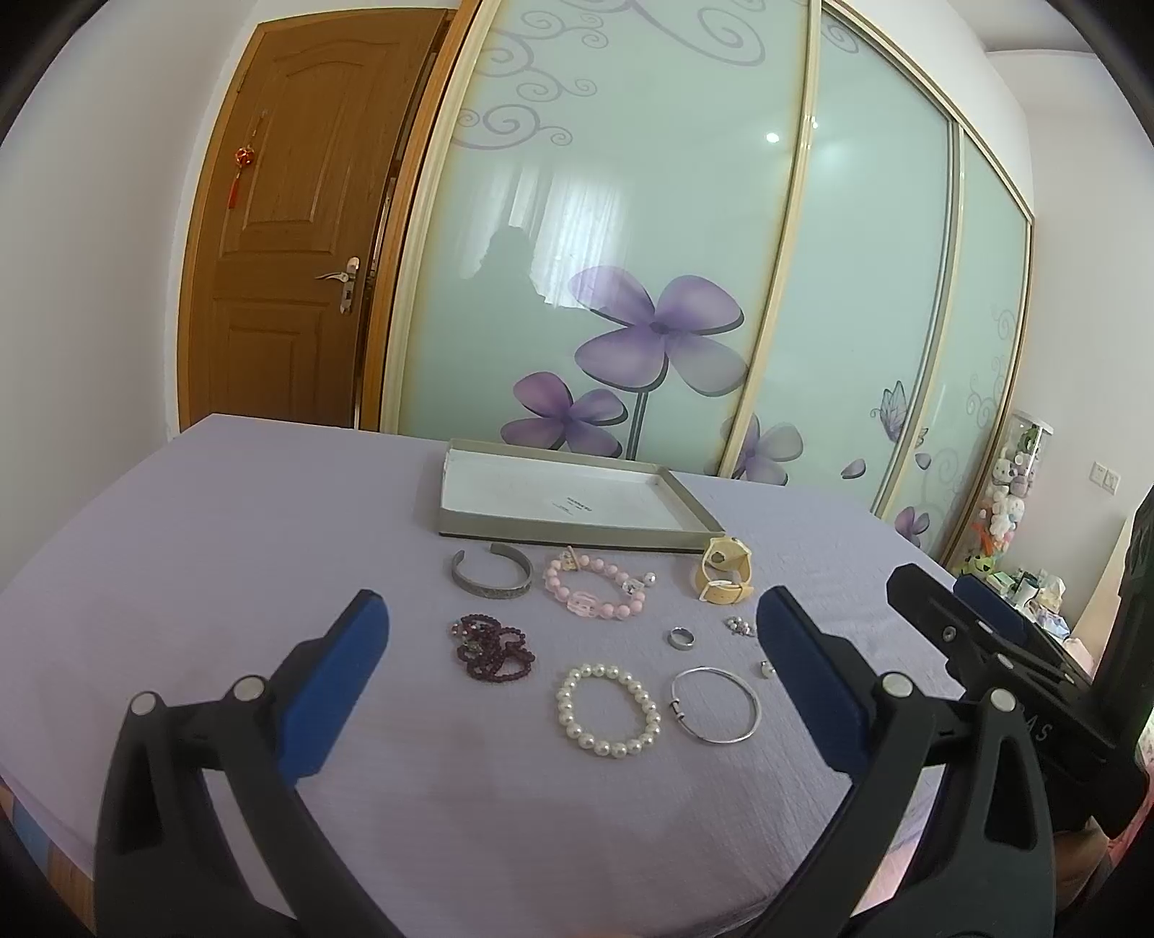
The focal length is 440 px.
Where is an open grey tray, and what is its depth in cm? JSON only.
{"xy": [460, 524], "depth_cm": 38.6}
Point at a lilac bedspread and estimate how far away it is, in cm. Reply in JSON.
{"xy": [218, 548], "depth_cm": 27.7}
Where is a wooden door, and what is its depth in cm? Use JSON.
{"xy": [288, 275], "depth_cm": 113.4}
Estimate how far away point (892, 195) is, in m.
0.904
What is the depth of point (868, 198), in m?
0.900
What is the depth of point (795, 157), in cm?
81.1
